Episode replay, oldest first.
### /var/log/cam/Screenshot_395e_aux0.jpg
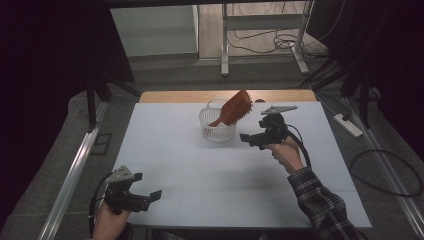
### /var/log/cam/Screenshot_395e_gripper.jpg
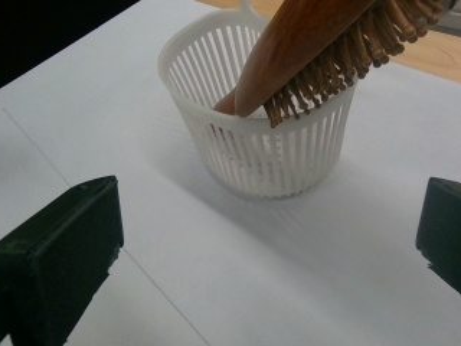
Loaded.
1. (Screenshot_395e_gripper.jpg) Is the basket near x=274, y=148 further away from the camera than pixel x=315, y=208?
No.
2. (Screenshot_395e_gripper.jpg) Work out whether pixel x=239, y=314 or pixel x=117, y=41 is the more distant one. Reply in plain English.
Comparing pixel x=239, y=314 with pixel x=117, y=41, the object at greater depth is pixel x=117, y=41.
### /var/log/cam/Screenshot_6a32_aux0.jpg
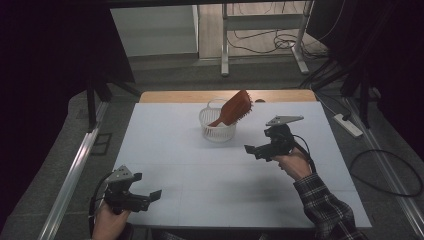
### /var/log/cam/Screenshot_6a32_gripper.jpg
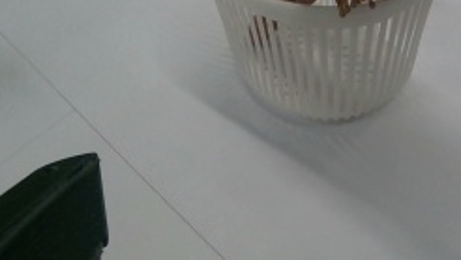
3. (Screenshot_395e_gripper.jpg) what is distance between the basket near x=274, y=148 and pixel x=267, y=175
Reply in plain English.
From the basket near x=274, y=148 to pixel x=267, y=175 it is 3.1 cm.
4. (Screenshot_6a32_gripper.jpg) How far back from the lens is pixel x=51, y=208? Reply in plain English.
Measured from the camera, pixel x=51, y=208 is 7.2 cm away.
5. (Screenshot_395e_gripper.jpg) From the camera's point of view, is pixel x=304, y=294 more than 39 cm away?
No.
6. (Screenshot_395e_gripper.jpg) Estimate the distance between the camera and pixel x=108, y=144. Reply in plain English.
The scene depth at pixel x=108, y=144 is 32.3 cm.
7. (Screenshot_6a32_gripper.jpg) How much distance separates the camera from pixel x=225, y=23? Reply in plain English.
Pixel x=225, y=23 has a depth from the camera of 24.9 cm.
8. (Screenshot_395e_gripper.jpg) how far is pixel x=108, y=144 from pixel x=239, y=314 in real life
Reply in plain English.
Measured point to point, pixel x=239, y=314 and pixel x=108, y=144 are 21.5 cm apart.
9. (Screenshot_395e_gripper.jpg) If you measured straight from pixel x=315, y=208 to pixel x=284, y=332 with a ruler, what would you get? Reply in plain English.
A straight line from pixel x=315, y=208 to pixel x=284, y=332 would be 8.9 cm long.
